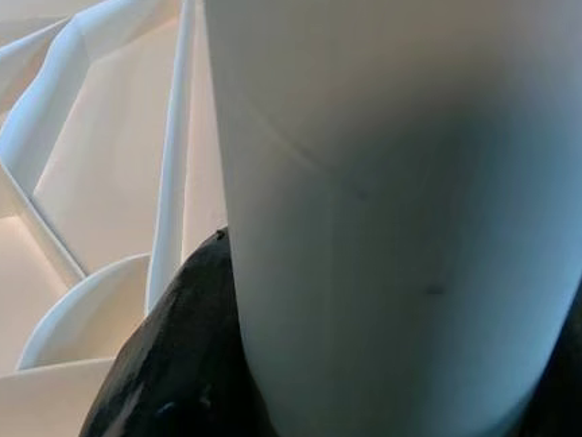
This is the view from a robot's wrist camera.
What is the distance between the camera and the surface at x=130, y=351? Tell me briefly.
Roughly 6.6 cm.
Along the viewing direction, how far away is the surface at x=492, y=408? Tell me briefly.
Close to 5.7 cm.
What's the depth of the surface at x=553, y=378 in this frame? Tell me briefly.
It's roughly 6.0 cm from the lens.
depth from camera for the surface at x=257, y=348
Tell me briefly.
It's roughly 6.1 cm from the lens.
